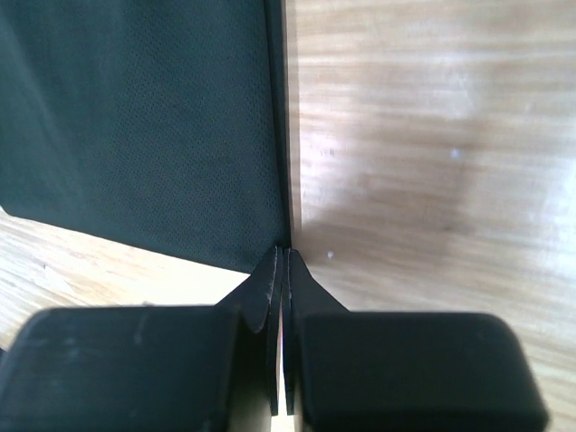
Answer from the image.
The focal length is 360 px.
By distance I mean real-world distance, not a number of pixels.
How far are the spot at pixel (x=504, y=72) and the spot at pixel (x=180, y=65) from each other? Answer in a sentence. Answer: It's about 0.111 metres.
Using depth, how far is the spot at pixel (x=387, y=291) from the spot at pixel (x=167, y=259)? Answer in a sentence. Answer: I get 0.120 metres.
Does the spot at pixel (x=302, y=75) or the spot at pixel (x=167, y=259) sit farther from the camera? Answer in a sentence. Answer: I'd go with the spot at pixel (x=167, y=259).
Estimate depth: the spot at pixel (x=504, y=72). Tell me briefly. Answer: Close to 0.094 metres.
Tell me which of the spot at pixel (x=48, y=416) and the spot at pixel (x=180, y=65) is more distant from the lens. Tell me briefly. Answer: Probably the spot at pixel (x=180, y=65).
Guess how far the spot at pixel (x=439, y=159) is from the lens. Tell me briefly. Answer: Maybe 0.110 metres.
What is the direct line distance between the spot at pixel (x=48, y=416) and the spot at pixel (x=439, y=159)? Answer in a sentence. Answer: That's roughly 0.110 metres.
